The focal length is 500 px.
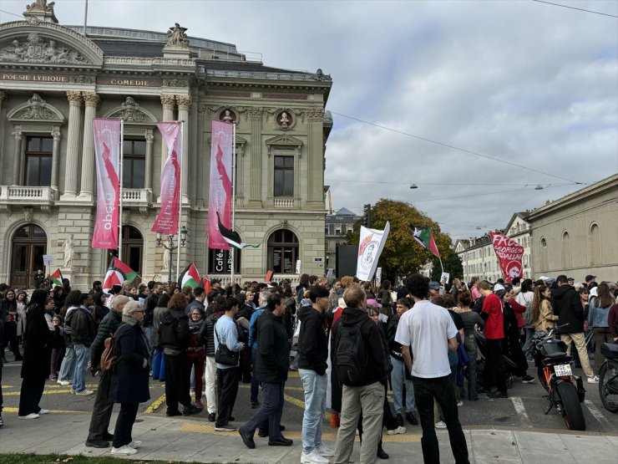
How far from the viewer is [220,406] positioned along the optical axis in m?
7.47

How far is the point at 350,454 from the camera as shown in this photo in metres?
5.60

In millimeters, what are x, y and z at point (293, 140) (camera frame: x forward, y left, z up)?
(34750, 1067, 6342)

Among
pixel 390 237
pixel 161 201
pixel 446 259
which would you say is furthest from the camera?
pixel 446 259

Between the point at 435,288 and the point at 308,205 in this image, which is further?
the point at 308,205

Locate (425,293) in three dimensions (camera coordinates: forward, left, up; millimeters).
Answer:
(5871, -1359, -721)

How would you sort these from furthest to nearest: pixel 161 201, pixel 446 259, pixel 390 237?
pixel 446 259, pixel 390 237, pixel 161 201

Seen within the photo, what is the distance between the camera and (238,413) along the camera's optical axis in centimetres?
884

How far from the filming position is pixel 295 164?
34938 mm

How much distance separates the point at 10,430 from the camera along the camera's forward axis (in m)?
7.54

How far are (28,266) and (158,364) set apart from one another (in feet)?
81.1

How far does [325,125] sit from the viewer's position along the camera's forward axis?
147 feet

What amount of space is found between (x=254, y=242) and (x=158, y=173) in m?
7.75

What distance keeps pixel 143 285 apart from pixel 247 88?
22.0 m

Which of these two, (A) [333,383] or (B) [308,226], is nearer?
(A) [333,383]

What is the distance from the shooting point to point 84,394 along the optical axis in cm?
1006

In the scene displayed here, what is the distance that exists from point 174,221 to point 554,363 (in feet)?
61.8

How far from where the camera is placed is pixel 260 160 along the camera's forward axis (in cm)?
3450

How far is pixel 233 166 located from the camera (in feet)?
87.8

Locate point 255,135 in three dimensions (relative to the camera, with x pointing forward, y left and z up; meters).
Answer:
(34.41, 3.62, 6.56)

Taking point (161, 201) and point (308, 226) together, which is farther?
point (308, 226)

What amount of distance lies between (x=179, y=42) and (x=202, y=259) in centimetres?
1433

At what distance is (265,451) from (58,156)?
102 feet
